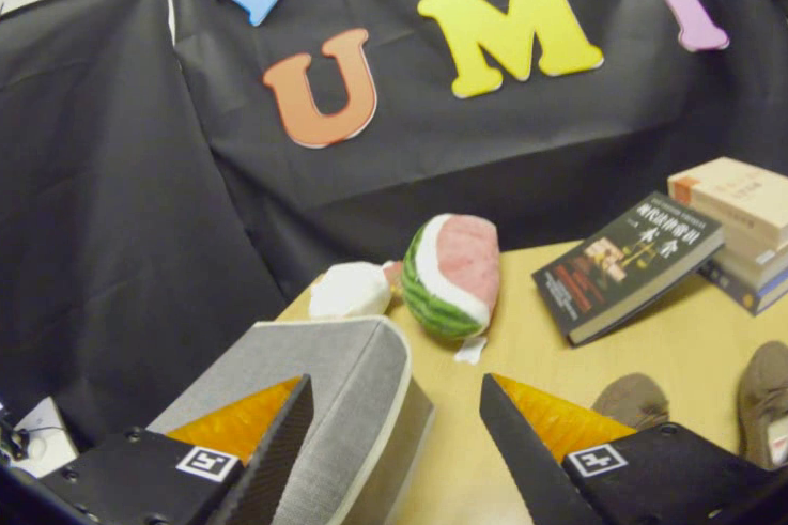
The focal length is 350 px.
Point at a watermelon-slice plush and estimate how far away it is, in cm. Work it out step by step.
Location: (451, 266)
Endpoints: (400, 276), (498, 276)
Span in pixels = 498 - 400 = 98 px
Physical span ~ 14.3 cm
Depth = focal length * physical span / span in pixels = 350 * 14.3 / 98 = 51.1 cm
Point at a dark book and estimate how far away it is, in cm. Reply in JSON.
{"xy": [660, 240], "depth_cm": 38.5}
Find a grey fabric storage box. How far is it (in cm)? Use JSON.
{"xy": [375, 408], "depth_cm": 24.3}
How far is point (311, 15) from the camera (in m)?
0.75
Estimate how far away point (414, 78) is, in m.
0.74
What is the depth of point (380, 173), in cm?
83.2
